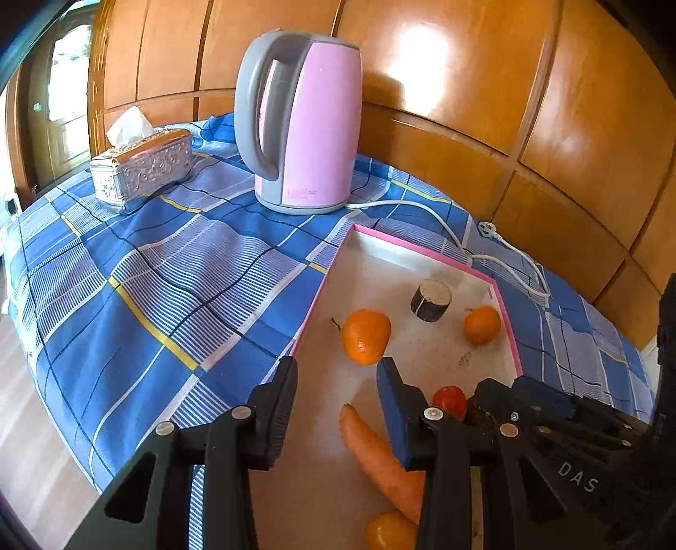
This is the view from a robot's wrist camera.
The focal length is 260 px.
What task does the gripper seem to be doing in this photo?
It seems to be picking up or sorting the items lying in a shallow tray.

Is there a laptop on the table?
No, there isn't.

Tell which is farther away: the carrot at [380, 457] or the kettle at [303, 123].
the kettle

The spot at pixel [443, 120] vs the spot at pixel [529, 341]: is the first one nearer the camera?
no

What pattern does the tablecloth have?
It has a plaid pattern of checks and stripes.

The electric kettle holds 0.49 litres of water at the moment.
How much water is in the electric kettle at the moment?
0.49 litres

